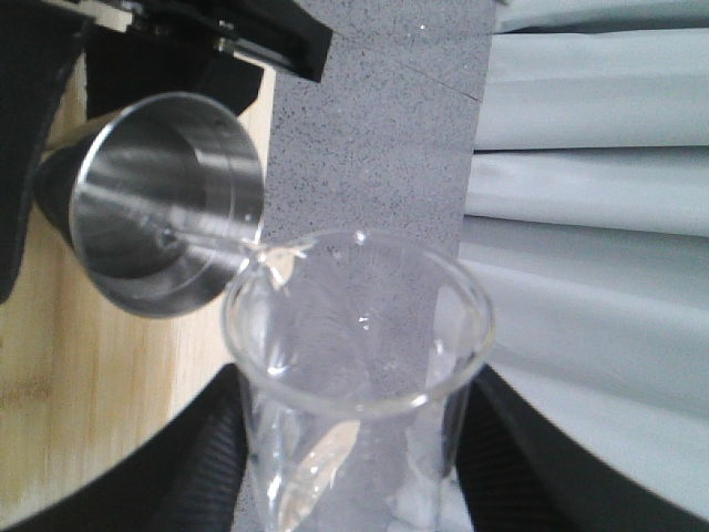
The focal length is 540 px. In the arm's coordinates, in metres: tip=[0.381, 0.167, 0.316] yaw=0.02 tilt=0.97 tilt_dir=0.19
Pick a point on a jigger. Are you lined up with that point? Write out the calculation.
Jigger: at (158, 176)
Spot straight below the gripper: (361, 401)
Offset right in the picture ≈ -0.006 m
Offset up in the picture ≈ 0.047 m
Picture right, in the arm's axes = (cos(yaw), sin(yaw)) = (cos(0.02), sin(0.02)) = (1.000, 0.020)
Picture up, in the arm's axes = (-sin(yaw), cos(yaw)) = (-0.020, 1.000)
Move = offset right × picture right + offset up × picture up = -0.006 × (1.000, 0.020) + 0.047 × (-0.020, 1.000) = (-0.007, 0.047) m
Goal = tip + move = (0.381, 0.167) + (-0.007, 0.047) = (0.374, 0.214) m
Length of the move = √((-0.007)² + 0.047²) = 0.048 m
Lined up (within 0.02 m)? 0.048 ≥ 0.02, so no
